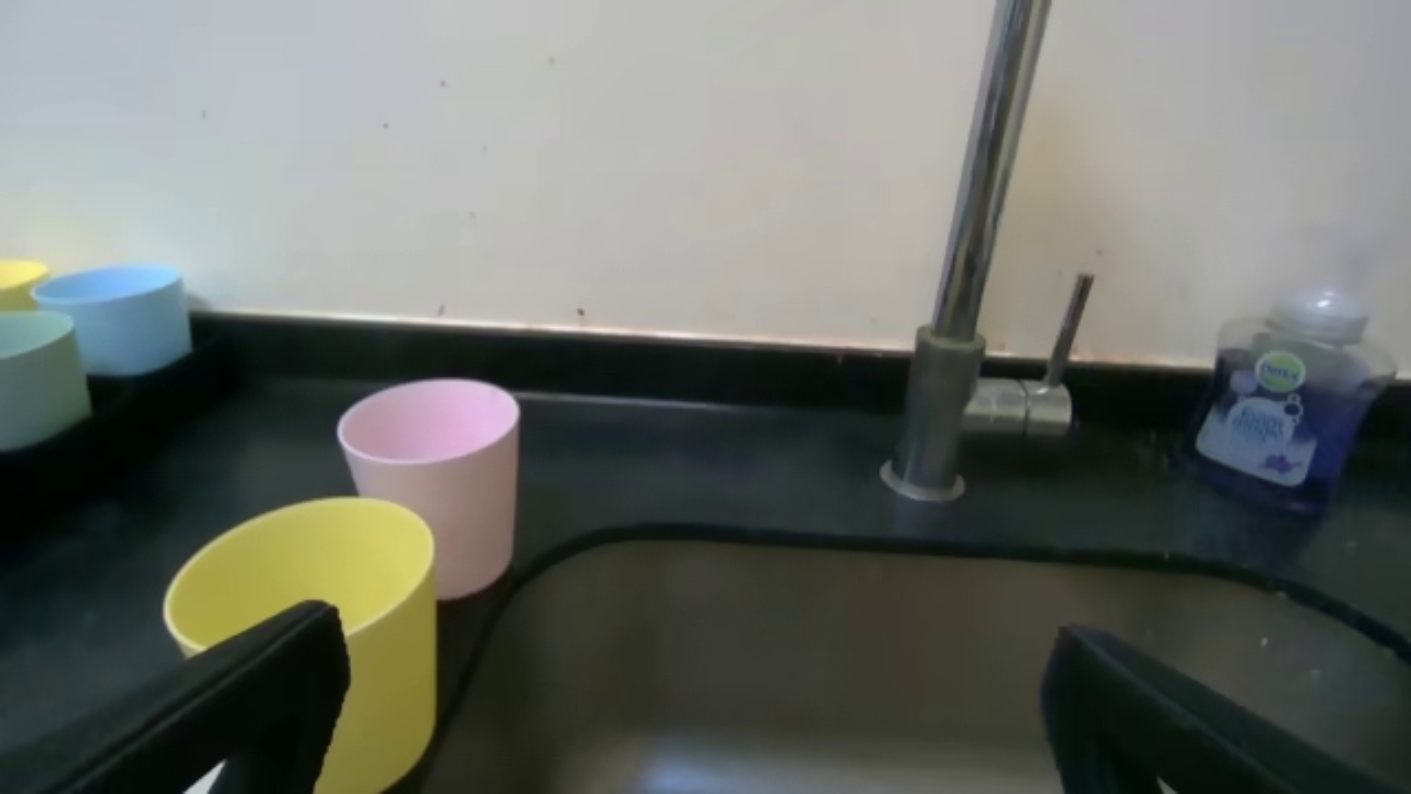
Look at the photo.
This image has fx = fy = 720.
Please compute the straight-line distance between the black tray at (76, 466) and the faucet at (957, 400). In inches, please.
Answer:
18.2
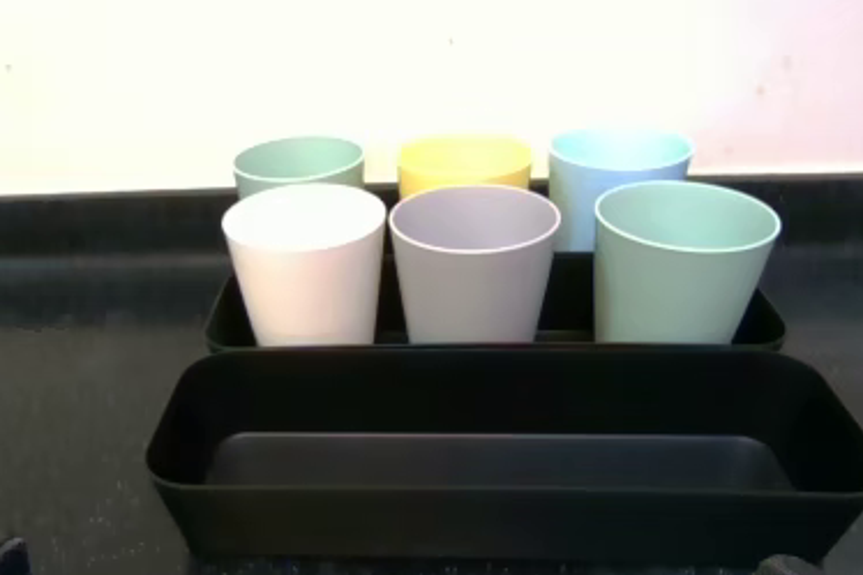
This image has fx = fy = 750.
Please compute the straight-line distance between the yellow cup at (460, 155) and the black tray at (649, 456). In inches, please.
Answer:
8.4
